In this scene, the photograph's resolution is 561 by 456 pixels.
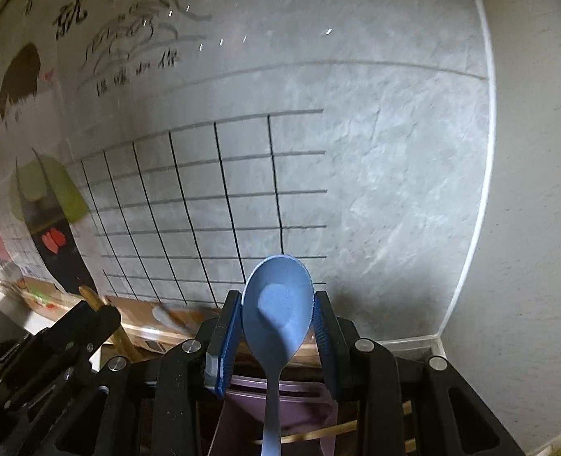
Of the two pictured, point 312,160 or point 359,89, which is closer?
point 359,89

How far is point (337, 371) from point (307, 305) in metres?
0.06

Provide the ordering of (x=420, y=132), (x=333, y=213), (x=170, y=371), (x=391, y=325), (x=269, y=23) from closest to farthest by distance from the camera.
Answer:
(x=170, y=371), (x=269, y=23), (x=420, y=132), (x=333, y=213), (x=391, y=325)

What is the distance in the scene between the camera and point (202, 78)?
0.517 ft

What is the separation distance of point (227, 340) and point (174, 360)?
2.0cm

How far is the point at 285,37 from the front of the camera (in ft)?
0.45

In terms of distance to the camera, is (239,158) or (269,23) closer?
(269,23)

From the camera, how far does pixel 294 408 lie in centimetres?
17.0

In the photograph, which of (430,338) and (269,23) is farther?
(430,338)

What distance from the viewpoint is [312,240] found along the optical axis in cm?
21.3

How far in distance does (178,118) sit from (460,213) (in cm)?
24.8

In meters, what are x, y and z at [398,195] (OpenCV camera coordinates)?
(0.094, -0.026, 0.184)

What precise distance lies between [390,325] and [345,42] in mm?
277

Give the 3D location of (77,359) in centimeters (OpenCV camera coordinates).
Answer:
(-11.1, 7.1, 9.0)

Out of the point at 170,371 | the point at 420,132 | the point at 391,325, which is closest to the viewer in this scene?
the point at 170,371

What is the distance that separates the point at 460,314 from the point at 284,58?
11.56 inches

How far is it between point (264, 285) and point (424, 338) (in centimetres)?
25.3

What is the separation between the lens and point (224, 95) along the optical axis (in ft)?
0.54

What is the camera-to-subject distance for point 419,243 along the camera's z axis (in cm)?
20.0

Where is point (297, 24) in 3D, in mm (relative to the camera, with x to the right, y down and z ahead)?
(12, -140, 132)

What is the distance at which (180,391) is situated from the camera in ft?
0.17

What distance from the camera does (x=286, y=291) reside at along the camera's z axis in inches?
4.93

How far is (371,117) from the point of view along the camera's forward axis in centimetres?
15.9
